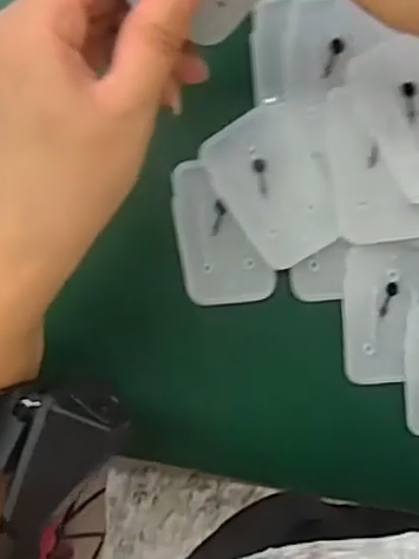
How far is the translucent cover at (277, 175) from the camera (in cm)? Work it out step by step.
Endpoints: (247, 112), (324, 248)
Physical size ≈ 7.2 cm
Apparent size = √((324 − 247)² + (248 − 112)²) = 156 px
Focal length ≈ 750 px
Distance = focal length × physical size ÷ apparent size = 750 × 7.2 ÷ 156 = 34.6 cm
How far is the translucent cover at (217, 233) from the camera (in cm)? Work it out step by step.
Endpoints: (176, 166), (267, 297)
Physical size ≈ 7.7 cm
Apparent size = √((267 − 176)² + (297 − 166)²) = 160 px
Distance = focal length × physical size ÷ apparent size = 750 × 7.7 ÷ 160 = 36.1 cm
